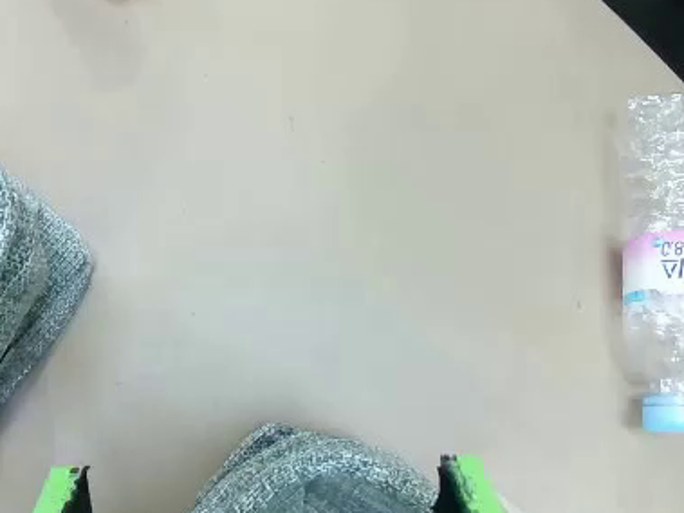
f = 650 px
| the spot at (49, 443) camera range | 236 millimetres |
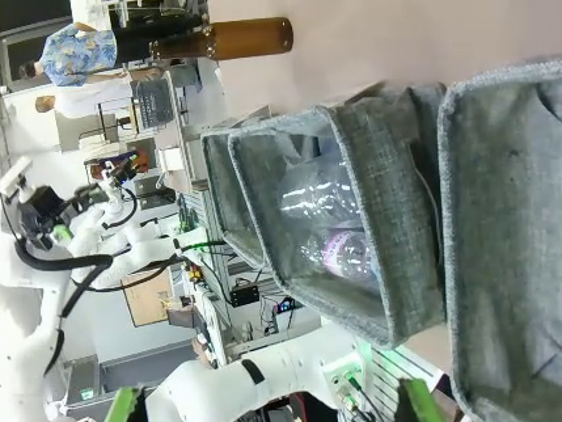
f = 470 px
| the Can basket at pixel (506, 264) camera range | 307 millimetres |
